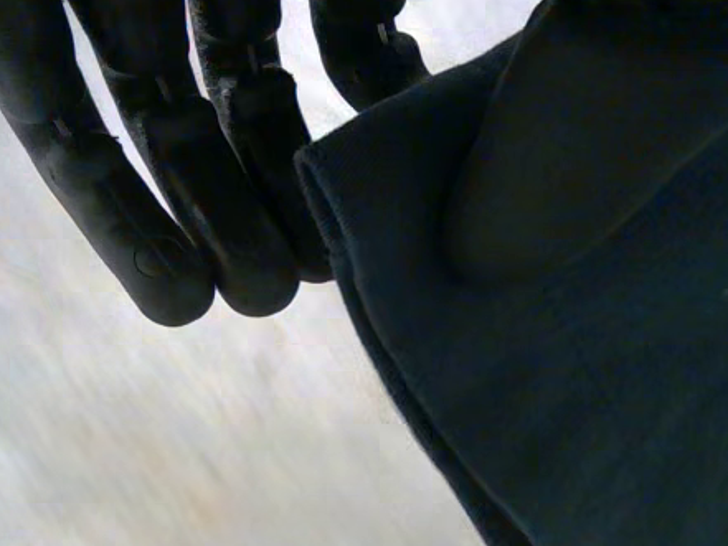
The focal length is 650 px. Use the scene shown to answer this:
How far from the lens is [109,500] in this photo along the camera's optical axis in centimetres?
60.6

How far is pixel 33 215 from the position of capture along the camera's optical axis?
2.502 feet

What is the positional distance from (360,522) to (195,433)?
0.184 meters

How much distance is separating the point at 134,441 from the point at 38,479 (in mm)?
112

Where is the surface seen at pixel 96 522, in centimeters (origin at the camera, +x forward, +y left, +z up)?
(60.1, 26.1, -24.3)

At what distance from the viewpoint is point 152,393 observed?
64.2cm

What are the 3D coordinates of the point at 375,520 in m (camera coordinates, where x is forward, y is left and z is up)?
(0.553, -0.010, -0.217)

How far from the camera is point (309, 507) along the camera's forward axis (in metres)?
0.568

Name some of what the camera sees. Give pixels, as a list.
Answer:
- dark garment (657, 467)

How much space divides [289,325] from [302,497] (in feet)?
0.547

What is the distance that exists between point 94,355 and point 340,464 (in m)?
0.295

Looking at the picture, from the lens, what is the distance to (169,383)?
2.106 ft

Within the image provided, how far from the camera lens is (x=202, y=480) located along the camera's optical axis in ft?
1.958

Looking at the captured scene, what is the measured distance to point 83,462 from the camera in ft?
2.056

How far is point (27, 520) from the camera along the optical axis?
61.5 centimetres
